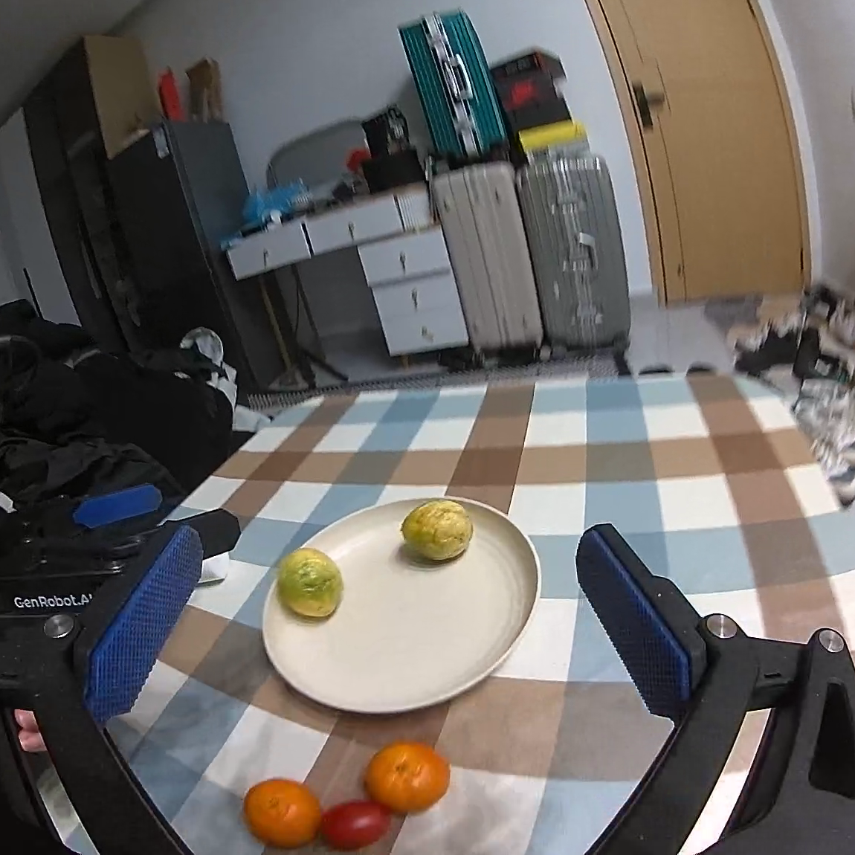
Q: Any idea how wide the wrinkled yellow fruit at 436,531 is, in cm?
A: 4.9 cm
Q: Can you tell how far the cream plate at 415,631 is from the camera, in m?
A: 0.284 m
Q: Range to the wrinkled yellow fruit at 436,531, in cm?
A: 31.5 cm
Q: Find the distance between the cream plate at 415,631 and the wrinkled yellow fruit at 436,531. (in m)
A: 0.074 m
